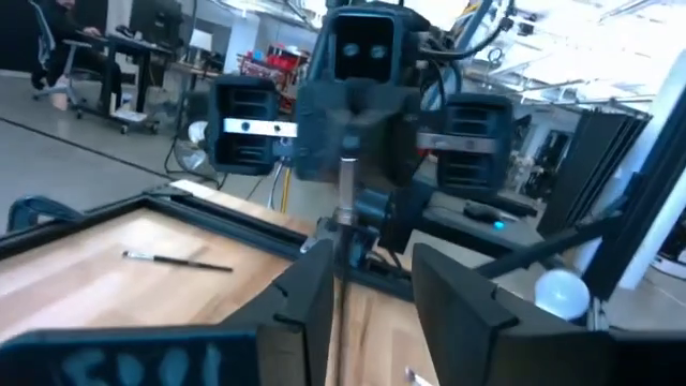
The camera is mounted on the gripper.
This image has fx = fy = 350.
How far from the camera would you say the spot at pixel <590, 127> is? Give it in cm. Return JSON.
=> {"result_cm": 345.7}
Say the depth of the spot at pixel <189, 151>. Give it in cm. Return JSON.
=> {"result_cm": 309.9}
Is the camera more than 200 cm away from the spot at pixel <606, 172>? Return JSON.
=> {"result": true}
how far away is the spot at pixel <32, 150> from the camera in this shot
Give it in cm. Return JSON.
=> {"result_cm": 263.3}
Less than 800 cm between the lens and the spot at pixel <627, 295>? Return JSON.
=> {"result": true}
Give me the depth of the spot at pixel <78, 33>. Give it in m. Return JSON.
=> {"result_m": 3.697}
